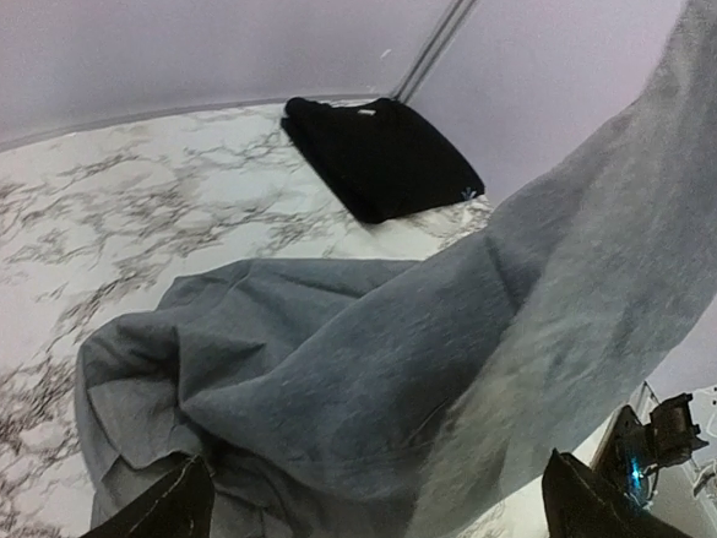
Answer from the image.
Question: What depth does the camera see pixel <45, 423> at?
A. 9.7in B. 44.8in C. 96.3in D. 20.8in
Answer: A.

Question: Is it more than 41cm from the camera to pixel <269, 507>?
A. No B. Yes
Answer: A.

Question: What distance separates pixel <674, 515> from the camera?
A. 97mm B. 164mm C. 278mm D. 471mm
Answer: D.

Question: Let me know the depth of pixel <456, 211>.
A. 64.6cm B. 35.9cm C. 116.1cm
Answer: A.

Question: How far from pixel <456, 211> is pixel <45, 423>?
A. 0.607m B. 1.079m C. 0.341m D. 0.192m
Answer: A.

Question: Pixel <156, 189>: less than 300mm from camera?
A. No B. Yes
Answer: A.

